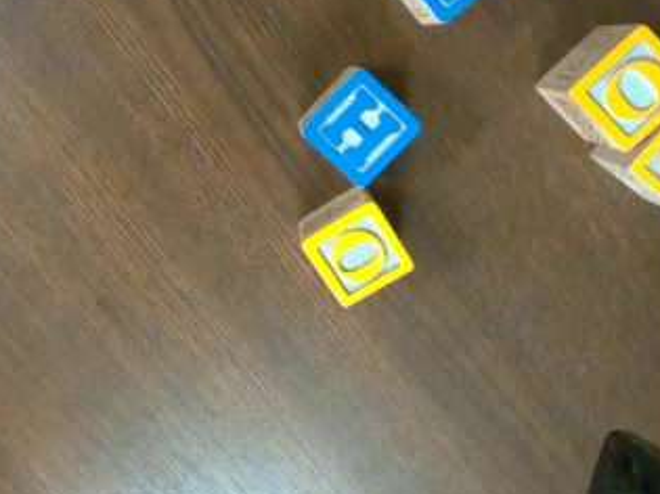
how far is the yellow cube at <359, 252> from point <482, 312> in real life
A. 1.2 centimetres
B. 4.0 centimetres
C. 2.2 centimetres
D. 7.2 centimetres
D
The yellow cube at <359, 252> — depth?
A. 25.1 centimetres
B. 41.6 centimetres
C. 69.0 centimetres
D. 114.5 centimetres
A
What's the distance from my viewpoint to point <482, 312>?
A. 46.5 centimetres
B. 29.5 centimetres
B
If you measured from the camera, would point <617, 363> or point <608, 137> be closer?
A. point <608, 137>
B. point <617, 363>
A
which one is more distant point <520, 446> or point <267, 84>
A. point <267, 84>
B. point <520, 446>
B
